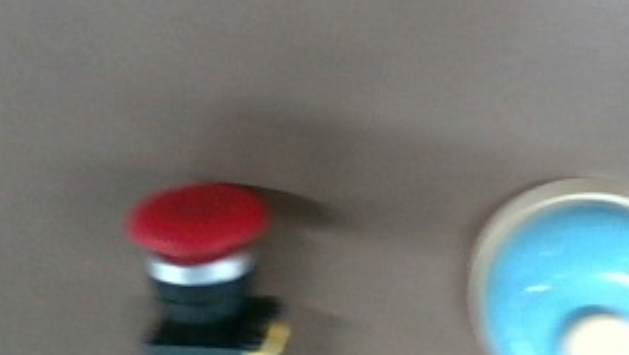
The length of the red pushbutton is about 3.8 centimetres.
